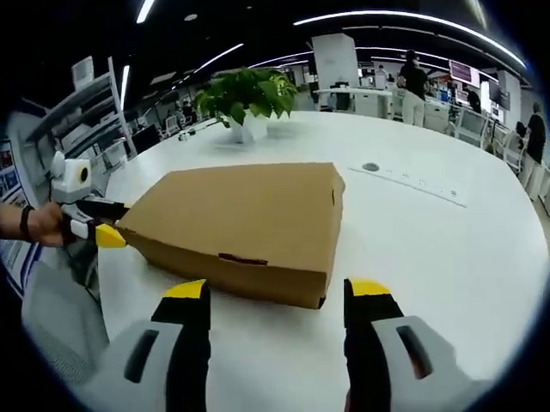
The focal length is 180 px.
Prompt: Along the optical axis, what's the offset from the round disc seen at (x=370, y=166) to the plant seen at (x=245, y=99)?
Response: Around 14 centimetres deeper.

Prompt: What's the length of the vector from pixel (x=284, y=59) to pixel (x=174, y=129)?
Response: 410 centimetres

Prompt: Which of these two is further from the camera: pixel (x=282, y=236), pixel (x=381, y=109)?
Response: Pixel (x=381, y=109).

